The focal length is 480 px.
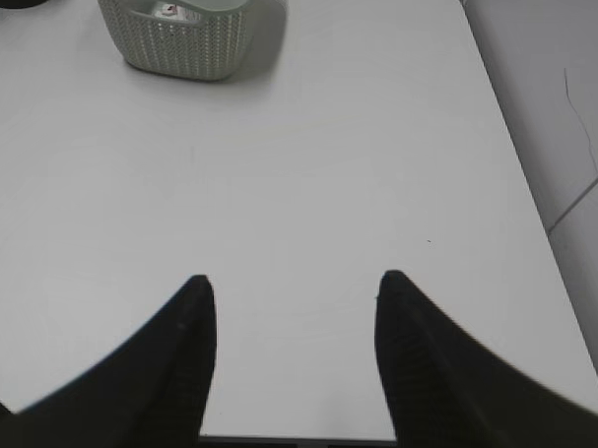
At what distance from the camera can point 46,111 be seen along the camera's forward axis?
446 mm

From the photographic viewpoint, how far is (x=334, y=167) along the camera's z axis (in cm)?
44.8

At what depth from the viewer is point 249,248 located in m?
0.387

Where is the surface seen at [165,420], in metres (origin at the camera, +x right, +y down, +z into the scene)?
(-0.021, 0.031, 0.078)

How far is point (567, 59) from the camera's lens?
1.496 ft

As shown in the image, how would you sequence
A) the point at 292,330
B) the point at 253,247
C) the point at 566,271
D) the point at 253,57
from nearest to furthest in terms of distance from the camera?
the point at 292,330 < the point at 253,247 < the point at 566,271 < the point at 253,57

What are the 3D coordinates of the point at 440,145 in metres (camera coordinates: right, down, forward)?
(0.142, -0.079, 0.482)

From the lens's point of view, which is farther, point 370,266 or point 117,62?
point 117,62

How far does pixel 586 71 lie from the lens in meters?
0.433

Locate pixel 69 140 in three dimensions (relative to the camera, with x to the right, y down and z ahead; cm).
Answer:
(-20.2, -7.4, 43.0)

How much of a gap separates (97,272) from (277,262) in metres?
0.133

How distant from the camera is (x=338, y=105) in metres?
0.498

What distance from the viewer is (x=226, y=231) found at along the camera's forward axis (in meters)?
0.394

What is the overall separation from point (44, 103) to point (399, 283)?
0.445 meters

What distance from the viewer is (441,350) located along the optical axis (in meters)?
0.084

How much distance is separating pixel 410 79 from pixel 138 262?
35.3 cm

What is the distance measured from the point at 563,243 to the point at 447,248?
11.7 cm

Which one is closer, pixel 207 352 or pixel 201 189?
pixel 207 352

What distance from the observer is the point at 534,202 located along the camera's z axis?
0.455 meters

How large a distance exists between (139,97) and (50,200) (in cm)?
13.8

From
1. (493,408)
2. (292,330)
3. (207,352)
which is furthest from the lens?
(292,330)

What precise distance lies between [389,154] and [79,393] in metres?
0.423
